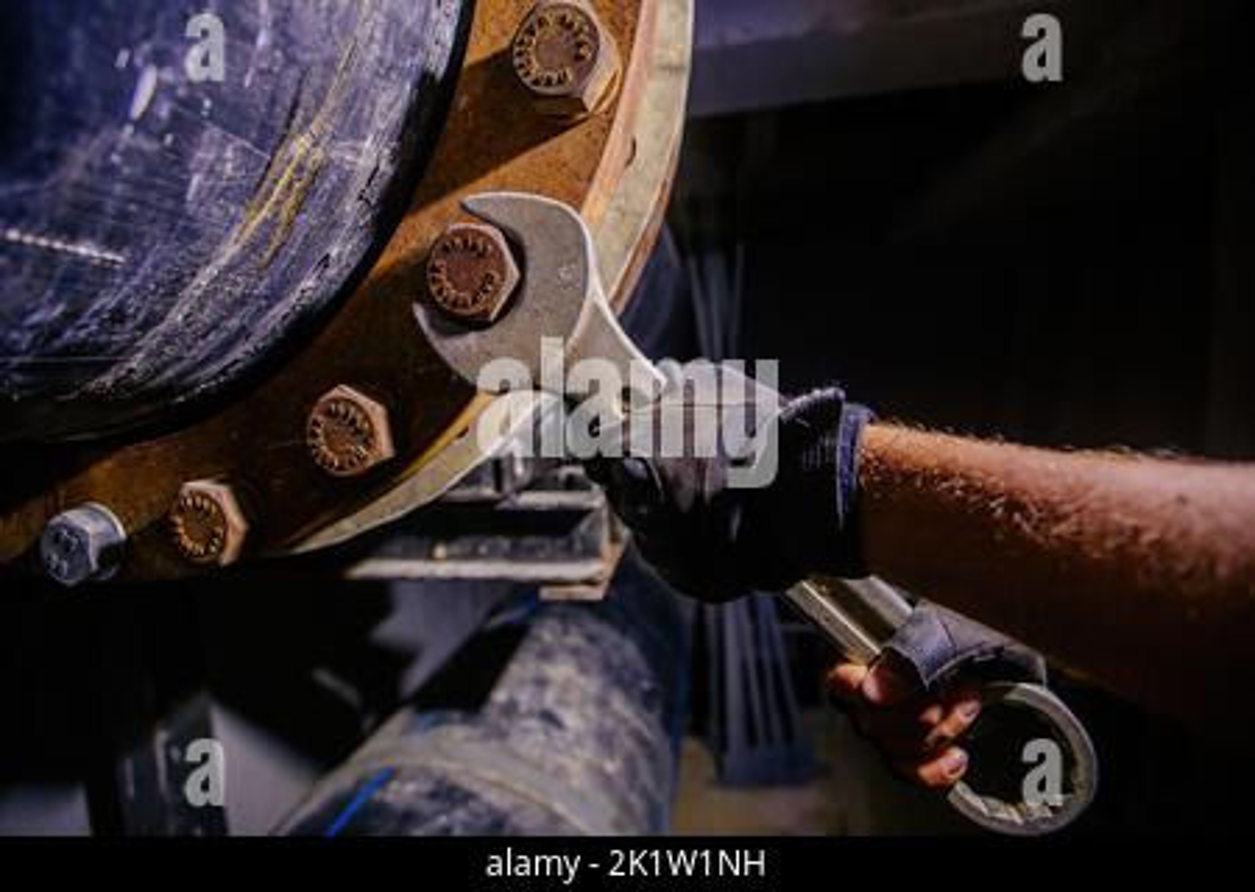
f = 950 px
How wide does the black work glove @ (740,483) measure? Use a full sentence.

The span of the black work glove @ (740,483) from edge to edge is 11.5 centimeters.

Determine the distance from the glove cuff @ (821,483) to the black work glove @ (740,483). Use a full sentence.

The glove cuff @ (821,483) and the black work glove @ (740,483) are 4.6 centimeters apart.

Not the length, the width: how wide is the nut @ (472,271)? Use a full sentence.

To fit around the nut @ (472,271), the fingers should spread 4.7 centimeters.

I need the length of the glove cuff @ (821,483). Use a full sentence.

The longest visible dimension of the glove cuff @ (821,483) is 9.0 centimeters.

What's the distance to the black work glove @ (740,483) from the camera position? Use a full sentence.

The estimated depth of the black work glove @ (740,483) from the camera is 49.8 centimeters.

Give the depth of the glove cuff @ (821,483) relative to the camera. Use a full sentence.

The camera's distance to the glove cuff @ (821,483) comes out to 47.0 centimeters.

